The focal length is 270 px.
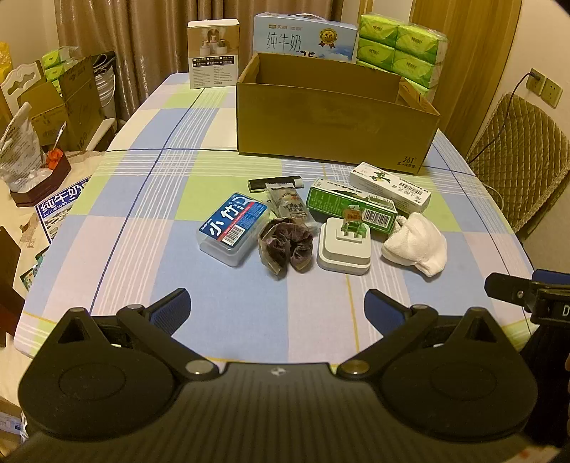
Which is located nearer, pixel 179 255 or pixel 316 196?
pixel 179 255

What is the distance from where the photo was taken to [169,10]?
3.385ft

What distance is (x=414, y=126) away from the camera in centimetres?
36.5

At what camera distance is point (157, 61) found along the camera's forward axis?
1.284 metres

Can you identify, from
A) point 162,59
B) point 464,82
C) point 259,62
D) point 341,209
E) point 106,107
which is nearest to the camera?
point 341,209

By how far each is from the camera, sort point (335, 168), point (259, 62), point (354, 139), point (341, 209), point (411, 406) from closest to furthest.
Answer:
point (411, 406), point (341, 209), point (354, 139), point (335, 168), point (259, 62)

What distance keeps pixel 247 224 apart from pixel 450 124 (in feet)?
3.302

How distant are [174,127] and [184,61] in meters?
1.210

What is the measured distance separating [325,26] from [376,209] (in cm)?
53.2

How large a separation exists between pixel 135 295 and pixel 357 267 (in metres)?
0.247

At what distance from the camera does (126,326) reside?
0.075m

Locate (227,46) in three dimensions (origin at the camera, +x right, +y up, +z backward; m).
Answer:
(-0.126, 0.453, -0.548)

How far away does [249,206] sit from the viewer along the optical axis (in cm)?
31.2

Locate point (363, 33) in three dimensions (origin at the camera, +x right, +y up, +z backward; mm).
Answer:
(262, 590, -621)

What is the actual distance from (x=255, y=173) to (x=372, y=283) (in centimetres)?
23.8

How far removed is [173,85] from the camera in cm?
63.5

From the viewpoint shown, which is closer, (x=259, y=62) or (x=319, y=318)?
(x=319, y=318)

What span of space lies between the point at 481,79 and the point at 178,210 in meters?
1.135

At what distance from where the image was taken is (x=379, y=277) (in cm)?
29.5

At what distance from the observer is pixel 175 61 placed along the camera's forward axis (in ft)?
4.222

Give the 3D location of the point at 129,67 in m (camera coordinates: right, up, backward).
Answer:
(-0.897, 0.969, -1.208)

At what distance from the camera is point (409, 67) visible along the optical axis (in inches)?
23.29

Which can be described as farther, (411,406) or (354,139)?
(354,139)
